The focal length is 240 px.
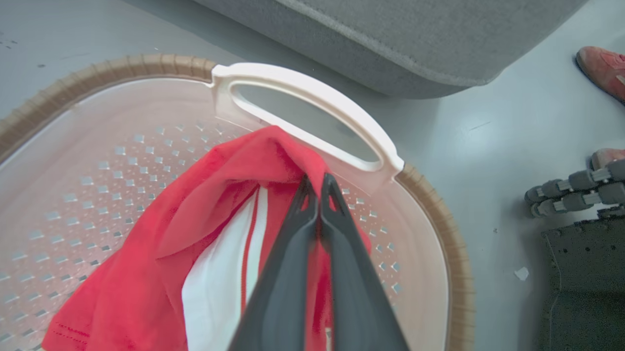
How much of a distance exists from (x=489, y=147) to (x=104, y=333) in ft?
1.63

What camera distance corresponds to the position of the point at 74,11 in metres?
0.29

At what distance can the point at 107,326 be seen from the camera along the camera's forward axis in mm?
151

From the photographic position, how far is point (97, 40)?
28.3 centimetres

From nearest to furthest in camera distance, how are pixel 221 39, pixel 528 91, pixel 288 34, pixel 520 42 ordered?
1. pixel 520 42
2. pixel 288 34
3. pixel 221 39
4. pixel 528 91

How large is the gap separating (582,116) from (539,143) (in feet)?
0.61

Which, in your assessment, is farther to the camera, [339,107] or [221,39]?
[221,39]

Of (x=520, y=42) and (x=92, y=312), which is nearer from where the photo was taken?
(x=92, y=312)

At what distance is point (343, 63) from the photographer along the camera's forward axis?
26.2cm

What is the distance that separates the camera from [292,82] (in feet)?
0.39

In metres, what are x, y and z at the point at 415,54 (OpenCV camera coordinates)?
(0.092, -0.108, 0.209)

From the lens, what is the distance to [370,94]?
1.150 feet

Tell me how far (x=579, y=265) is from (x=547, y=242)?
0.169ft

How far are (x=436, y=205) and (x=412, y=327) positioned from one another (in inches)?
3.36

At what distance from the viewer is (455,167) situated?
0.35 m

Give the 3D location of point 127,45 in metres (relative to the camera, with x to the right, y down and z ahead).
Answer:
(-0.234, -0.166, 0.291)

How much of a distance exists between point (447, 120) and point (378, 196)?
286 millimetres

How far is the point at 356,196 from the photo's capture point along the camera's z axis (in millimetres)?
174

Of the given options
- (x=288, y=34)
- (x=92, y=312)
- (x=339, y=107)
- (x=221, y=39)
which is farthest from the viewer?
(x=221, y=39)

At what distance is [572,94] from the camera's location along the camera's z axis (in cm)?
48.5

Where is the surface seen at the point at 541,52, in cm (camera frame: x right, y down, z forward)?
(51.9, -27.8, 51.1)

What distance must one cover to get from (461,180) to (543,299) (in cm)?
18.9

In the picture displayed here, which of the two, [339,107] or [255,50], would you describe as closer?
[339,107]
